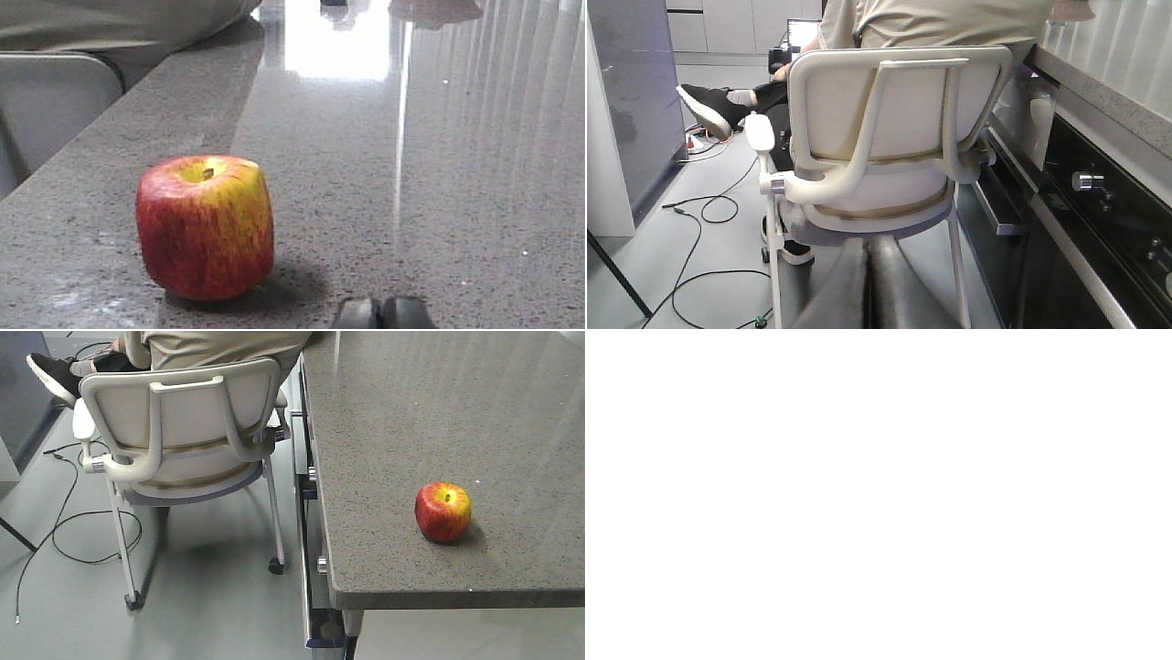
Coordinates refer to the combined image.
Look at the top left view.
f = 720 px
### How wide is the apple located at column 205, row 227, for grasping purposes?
about 6.5 cm

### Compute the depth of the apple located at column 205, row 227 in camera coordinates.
about 34.5 cm

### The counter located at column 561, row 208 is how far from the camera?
about 51.0 cm

